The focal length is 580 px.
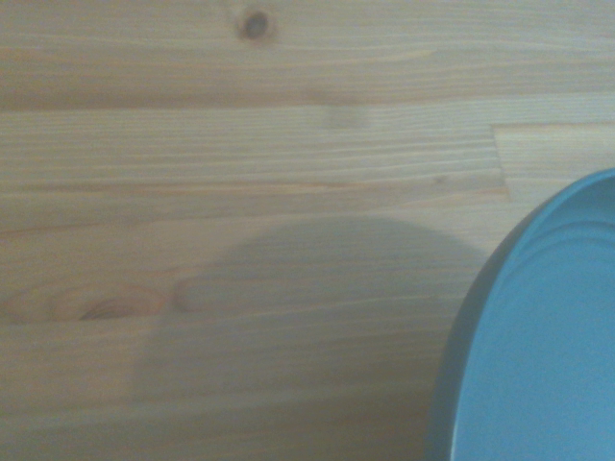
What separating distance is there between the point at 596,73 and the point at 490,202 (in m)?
0.11

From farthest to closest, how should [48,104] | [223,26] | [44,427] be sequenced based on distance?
[223,26] > [48,104] > [44,427]

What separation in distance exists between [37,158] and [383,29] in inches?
7.66

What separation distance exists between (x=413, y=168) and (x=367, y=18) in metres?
0.09

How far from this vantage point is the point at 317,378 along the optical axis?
0.27 metres

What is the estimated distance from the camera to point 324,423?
0.27 metres

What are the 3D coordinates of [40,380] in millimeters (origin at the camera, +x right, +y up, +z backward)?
(-114, -62, -254)

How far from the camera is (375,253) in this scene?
11.43 inches

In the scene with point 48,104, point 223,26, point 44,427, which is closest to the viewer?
point 44,427

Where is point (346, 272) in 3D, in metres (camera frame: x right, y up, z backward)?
(0.020, -0.017, -0.285)

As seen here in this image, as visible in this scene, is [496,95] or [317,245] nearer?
[317,245]

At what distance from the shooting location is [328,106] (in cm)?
30.7

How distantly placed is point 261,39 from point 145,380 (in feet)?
0.60

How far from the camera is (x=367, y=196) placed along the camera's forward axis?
298 mm

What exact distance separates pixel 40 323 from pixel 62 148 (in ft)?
0.27

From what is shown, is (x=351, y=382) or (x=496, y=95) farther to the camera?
(x=496, y=95)

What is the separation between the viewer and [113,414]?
255mm

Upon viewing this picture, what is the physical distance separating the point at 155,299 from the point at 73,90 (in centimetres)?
11.1

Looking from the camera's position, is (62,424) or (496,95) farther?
(496,95)

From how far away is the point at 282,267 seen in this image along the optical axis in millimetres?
281

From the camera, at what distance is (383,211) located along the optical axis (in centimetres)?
29.7

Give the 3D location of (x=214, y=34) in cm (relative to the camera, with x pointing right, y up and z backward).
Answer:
(-4.7, 10.7, -30.8)

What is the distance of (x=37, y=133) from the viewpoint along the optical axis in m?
0.28
